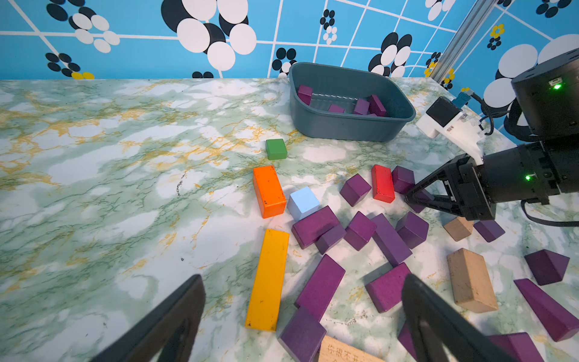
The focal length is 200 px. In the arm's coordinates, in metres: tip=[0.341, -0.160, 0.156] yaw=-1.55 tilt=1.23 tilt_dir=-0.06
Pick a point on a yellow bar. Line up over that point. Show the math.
Yellow bar: pixel (266, 294)
Spot straight below the gripper: (271, 327)
Gap right in the image ~ -0.007 m
Gap up in the image ~ 0.024 m
Image right, in the arm's axes = (cos(yaw), sin(yaw)) = (cos(-1.55), sin(-1.55)) = (0.021, -1.000)
Image up, in the arm's axes = (-sin(yaw), cos(yaw)) = (1.000, 0.021)
Move = gap right * image right + gap up * image up = -0.007 * (0.021, -1.000) + 0.024 * (1.000, 0.021) = (0.024, 0.008) m
Target = tip + move = (0.341, -0.160) + (0.024, 0.008) = (0.365, -0.152) m
Length of the move = sqrt(0.024**2 + 0.008**2) = 0.025 m
Lined up before the move (within 0.02 m)? 0.025 >= 0.02, so no
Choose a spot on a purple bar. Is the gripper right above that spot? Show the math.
Purple bar: pixel (312, 227)
Spot straight below the gripper: (271, 327)
Gap right in the image ~ 0.044 m
Gap up in the image ~ 0.099 m
Image right, in the arm's axes = (cos(yaw), sin(yaw)) = (cos(-1.55), sin(-1.55)) = (0.021, -1.000)
Image up, in the arm's axes = (-sin(yaw), cos(yaw)) = (1.000, 0.021)
Move = gap right * image right + gap up * image up = 0.044 * (0.021, -1.000) + 0.099 * (1.000, 0.021) = (0.100, -0.042) m
Target = tip + move = (0.341, -0.160) + (0.100, -0.042) = (0.441, -0.202) m
Length of the move = sqrt(0.100**2 + (-0.042)**2) = 0.108 m
Lined up (within 0.02 m)? 0.108 >= 0.02, so no
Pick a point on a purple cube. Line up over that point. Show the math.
Purple cube: pixel (314, 298)
Spot straight below the gripper: (271, 327)
Gap right in the image ~ 0.044 m
Gap up in the image ~ 0.024 m
Image right, in the arm's axes = (cos(yaw), sin(yaw)) = (cos(-1.55), sin(-1.55)) = (0.021, -1.000)
Image up, in the arm's axes = (-sin(yaw), cos(yaw)) = (1.000, 0.021)
Move = gap right * image right + gap up * image up = 0.044 * (0.021, -1.000) + 0.024 * (1.000, 0.021) = (0.025, -0.043) m
Target = tip + move = (0.341, -0.160) + (0.025, -0.043) = (0.366, -0.203) m
Length of the move = sqrt(0.025**2 + (-0.043)**2) = 0.050 m
Lined up before the move (within 0.02 m)? 0.050 >= 0.02, so no
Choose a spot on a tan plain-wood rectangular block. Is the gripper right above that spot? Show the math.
Tan plain-wood rectangular block: pixel (473, 290)
Spot straight below the gripper: (271, 327)
Gap right in the image ~ 0.230 m
Gap up in the image ~ 0.033 m
Image right, in the arm's axes = (cos(yaw), sin(yaw)) = (cos(-1.55), sin(-1.55)) = (0.021, -1.000)
Image up, in the arm's axes = (-sin(yaw), cos(yaw)) = (1.000, 0.021)
Move = gap right * image right + gap up * image up = 0.230 * (0.021, -1.000) + 0.033 * (1.000, 0.021) = (0.038, -0.229) m
Target = tip + move = (0.341, -0.160) + (0.038, -0.229) = (0.379, -0.389) m
Length of the move = sqrt(0.038**2 + (-0.229)**2) = 0.232 m
Lined up (within 0.02 m)? 0.232 >= 0.02, so no
